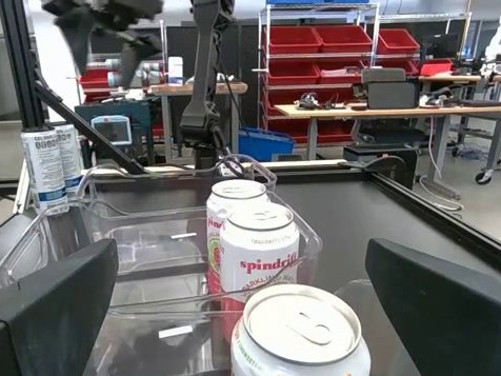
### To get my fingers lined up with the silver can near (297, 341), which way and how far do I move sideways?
2.9 cm right

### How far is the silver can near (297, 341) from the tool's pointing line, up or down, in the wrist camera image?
6.3 cm down

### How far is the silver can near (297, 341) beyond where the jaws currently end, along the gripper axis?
about 2.5 cm

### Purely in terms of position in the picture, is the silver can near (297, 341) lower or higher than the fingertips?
lower

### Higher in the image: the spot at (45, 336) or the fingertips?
the fingertips

